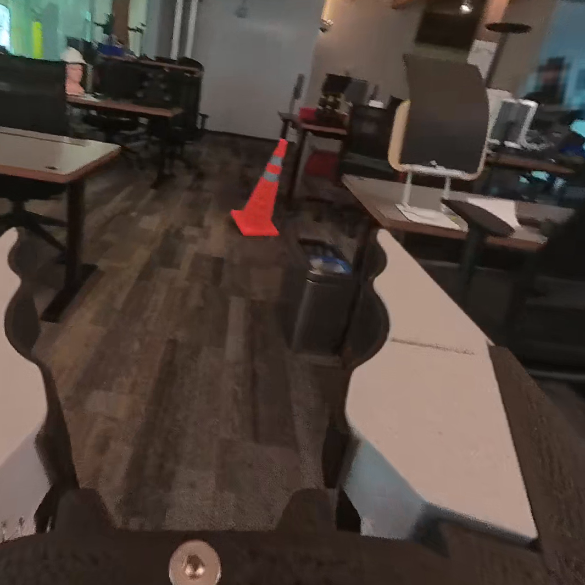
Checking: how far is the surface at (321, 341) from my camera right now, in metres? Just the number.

2.008

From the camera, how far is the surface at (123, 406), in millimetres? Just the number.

1413

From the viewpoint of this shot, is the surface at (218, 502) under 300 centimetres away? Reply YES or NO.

YES.

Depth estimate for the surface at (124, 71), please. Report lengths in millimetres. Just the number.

3941

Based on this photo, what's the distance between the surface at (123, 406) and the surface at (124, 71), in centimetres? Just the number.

375.2

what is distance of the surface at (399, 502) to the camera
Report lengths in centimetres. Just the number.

7.0

